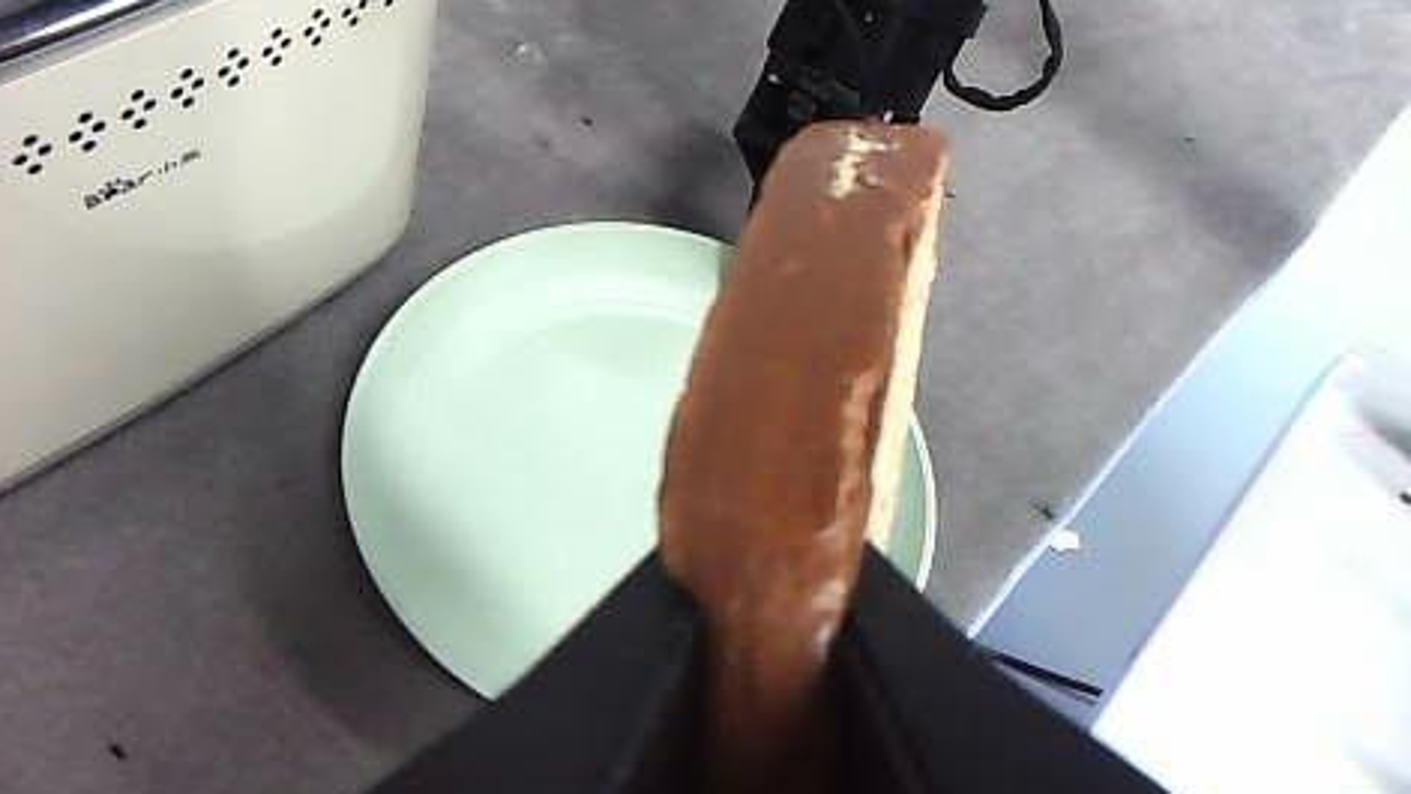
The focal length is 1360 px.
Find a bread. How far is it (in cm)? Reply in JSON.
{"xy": [789, 423], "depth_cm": 10.1}
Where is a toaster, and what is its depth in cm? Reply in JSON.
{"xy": [112, 10], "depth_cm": 30.7}
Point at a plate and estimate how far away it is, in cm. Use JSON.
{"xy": [510, 408], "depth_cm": 47.4}
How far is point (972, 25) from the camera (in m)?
0.506
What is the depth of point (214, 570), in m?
0.417
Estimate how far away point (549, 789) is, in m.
0.082
